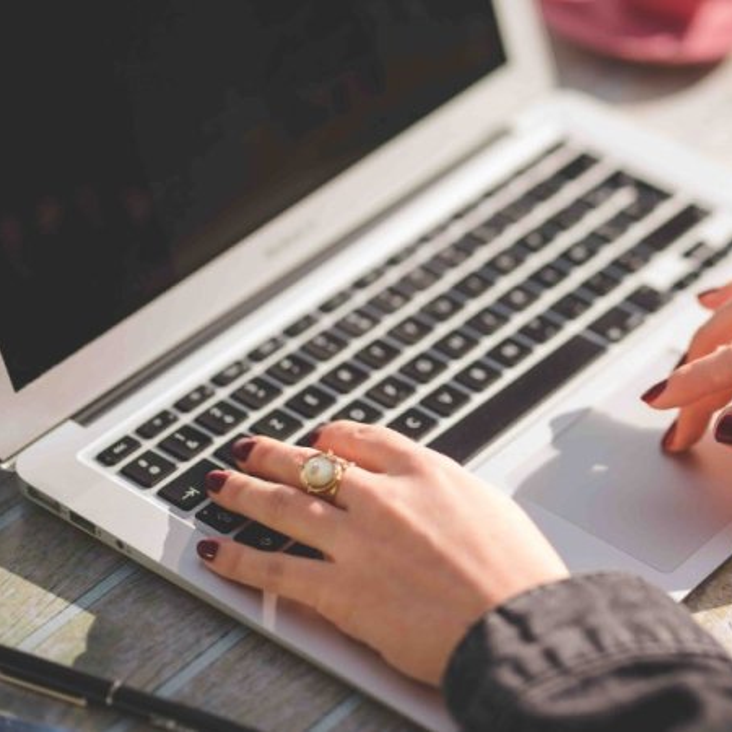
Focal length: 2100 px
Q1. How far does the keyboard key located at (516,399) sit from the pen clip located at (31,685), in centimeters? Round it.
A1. Roughly 20 centimeters.

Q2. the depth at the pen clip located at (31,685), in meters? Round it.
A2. Looks like 0.66 meters.

